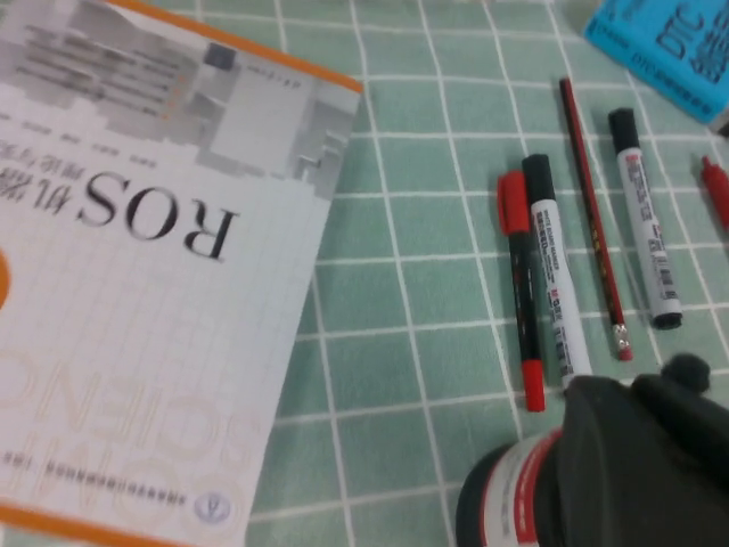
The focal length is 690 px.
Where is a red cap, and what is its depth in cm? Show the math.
Pixel: (513, 204)
Edges: (497, 205), (526, 201)
Apparent size = sqrt((526 - 497)**2 + (205 - 201)**2) = 29 px
Physical size ~ 1.7 cm
Depth = focal length * physical size / apparent size = 690 * 1.7 / 29 = 40.4 cm
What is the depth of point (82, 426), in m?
0.294
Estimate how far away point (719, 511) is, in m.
0.072
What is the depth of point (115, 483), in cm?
28.8
